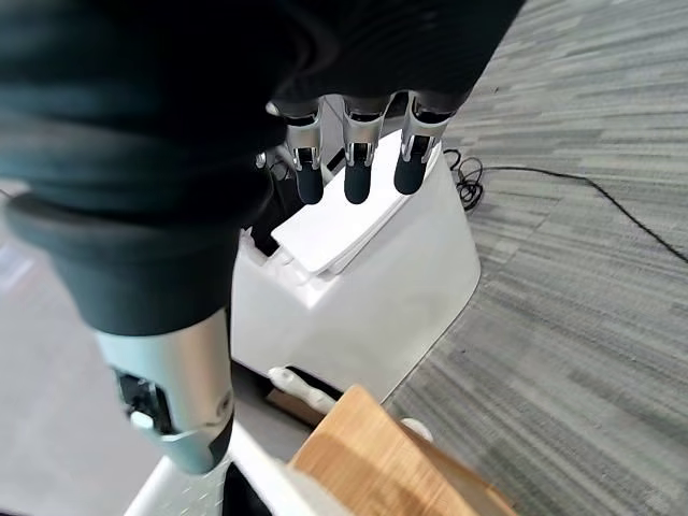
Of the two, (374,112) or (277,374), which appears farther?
(277,374)

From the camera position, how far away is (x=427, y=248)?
2.497 ft

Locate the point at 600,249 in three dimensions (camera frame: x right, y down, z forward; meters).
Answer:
(0.604, -0.056, 0.752)

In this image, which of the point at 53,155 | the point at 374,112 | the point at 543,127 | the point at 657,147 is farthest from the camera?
the point at 543,127

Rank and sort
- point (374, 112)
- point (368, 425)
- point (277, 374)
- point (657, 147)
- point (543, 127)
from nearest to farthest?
point (374, 112)
point (368, 425)
point (277, 374)
point (657, 147)
point (543, 127)

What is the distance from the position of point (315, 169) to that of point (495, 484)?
70.3 centimetres

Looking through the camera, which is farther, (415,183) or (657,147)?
(657,147)

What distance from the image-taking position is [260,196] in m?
0.083

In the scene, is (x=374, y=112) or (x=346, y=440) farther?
(x=346, y=440)

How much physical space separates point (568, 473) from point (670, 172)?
68.8 centimetres

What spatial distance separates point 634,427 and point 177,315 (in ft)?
2.469

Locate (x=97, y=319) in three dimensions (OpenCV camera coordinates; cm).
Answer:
(-5.4, 1.0, 7.9)

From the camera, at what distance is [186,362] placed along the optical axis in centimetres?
8.3

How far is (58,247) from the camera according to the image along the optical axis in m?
0.067

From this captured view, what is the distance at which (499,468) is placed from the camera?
0.635 metres

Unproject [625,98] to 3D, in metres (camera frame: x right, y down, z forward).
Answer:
(0.827, -0.492, 0.933)

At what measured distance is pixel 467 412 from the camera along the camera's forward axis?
0.732m

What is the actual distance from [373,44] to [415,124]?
0.076m

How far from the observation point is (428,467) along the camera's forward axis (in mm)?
290

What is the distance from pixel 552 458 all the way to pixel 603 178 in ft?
2.232

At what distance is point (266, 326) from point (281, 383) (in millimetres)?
117

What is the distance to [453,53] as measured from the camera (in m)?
0.078

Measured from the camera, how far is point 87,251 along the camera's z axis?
0.219 ft
